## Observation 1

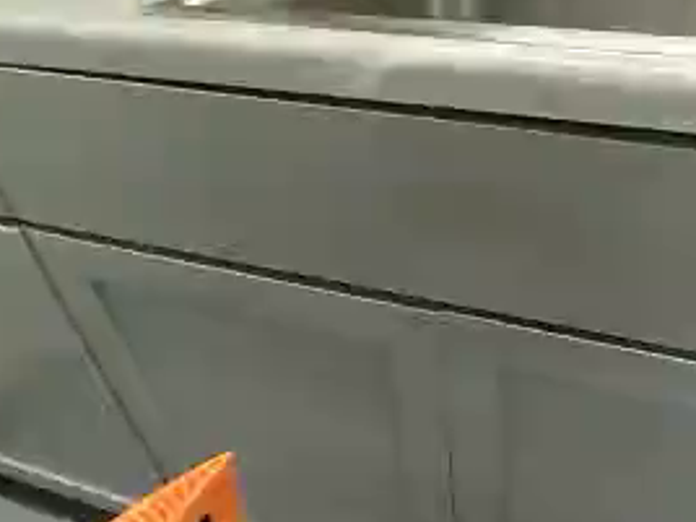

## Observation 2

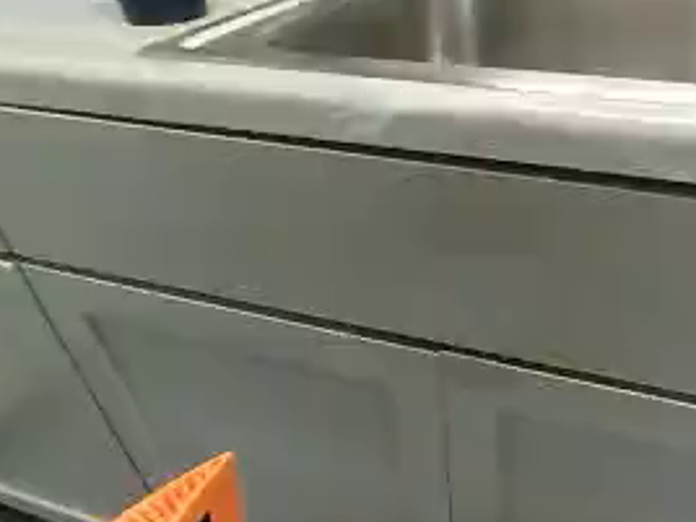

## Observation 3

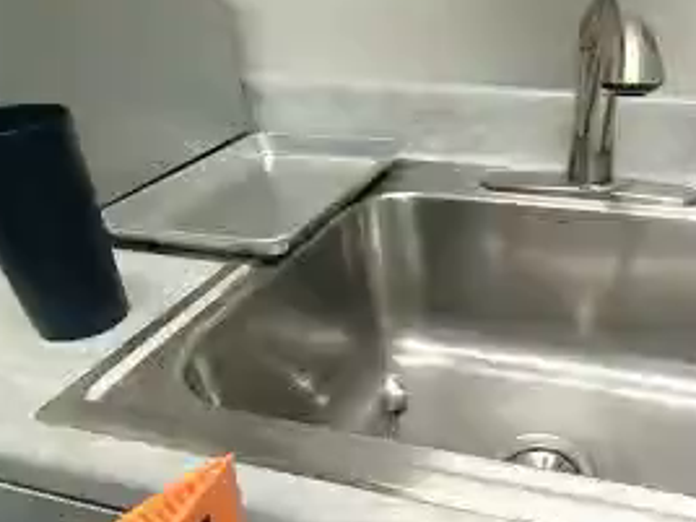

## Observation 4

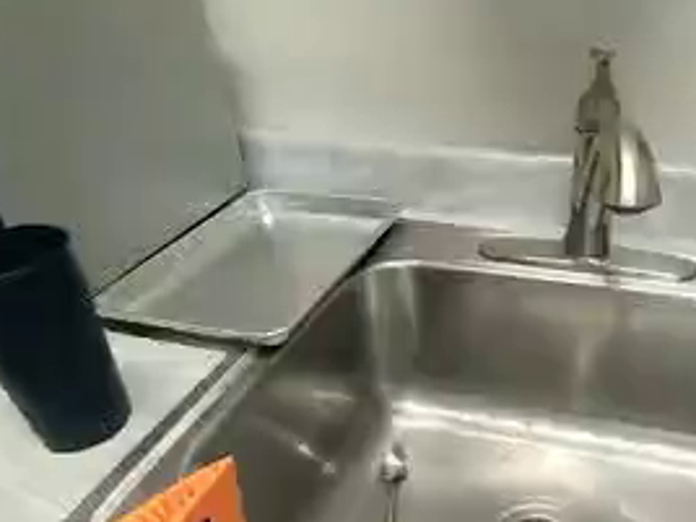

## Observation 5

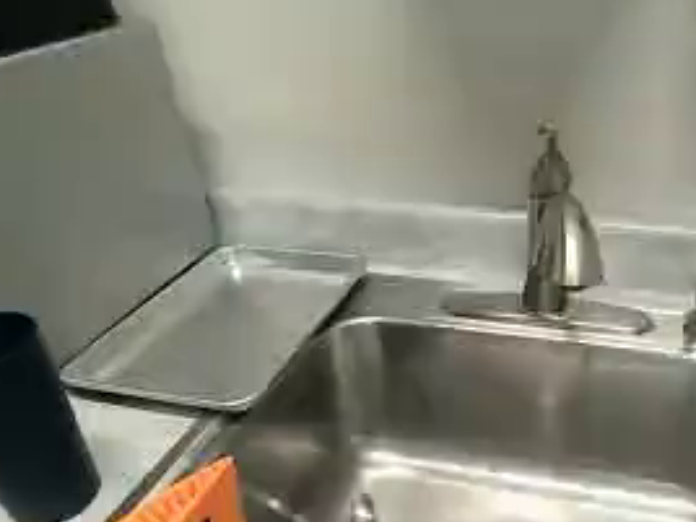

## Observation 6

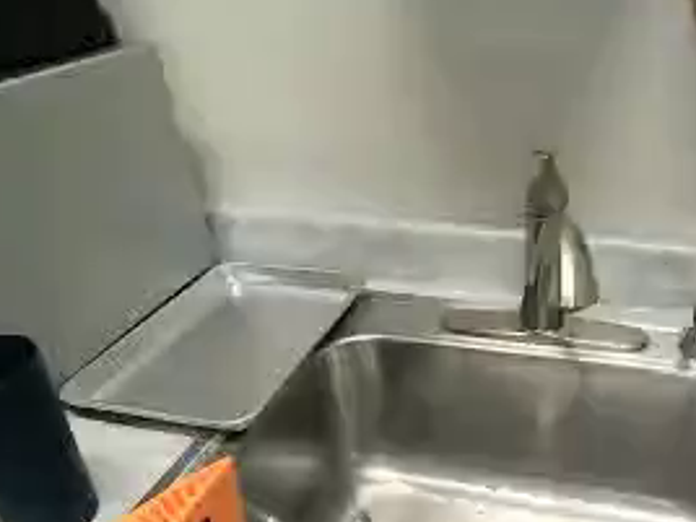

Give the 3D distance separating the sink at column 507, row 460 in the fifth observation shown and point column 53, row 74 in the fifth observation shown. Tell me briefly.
Looks like 66 cm.
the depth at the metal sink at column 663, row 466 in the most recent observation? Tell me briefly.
It's about 68 cm away.
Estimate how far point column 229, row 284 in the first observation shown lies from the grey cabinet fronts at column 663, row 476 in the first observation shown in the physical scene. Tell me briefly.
It's about 43 cm.
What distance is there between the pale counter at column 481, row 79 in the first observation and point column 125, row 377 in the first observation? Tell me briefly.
Close to 60 cm.
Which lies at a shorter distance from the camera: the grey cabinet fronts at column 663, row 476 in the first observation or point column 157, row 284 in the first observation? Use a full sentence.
The grey cabinet fronts at column 663, row 476 in the first observation is closer.
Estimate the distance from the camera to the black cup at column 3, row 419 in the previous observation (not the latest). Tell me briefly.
Maybe 51 cm.
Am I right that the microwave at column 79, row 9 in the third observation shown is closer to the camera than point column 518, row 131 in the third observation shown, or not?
Yes
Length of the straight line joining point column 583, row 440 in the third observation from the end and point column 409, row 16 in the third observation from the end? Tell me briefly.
About 56 cm, straight-line.
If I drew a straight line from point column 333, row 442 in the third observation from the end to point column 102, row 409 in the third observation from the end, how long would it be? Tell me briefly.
Just about 27 cm.
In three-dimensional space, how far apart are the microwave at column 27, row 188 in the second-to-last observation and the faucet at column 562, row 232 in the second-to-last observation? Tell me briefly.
The distance is about 51 cm.
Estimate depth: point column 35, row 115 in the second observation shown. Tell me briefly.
It's roughly 56 cm from the lens.
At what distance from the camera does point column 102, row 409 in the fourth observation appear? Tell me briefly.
It's about 55 cm away.
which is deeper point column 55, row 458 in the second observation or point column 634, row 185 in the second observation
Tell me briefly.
Point column 55, row 458 in the second observation, by depth.
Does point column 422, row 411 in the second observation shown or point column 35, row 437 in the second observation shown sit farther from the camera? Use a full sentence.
Point column 35, row 437 in the second observation shown is more distant.
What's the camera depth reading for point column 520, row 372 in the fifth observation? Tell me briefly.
Close to 73 cm.
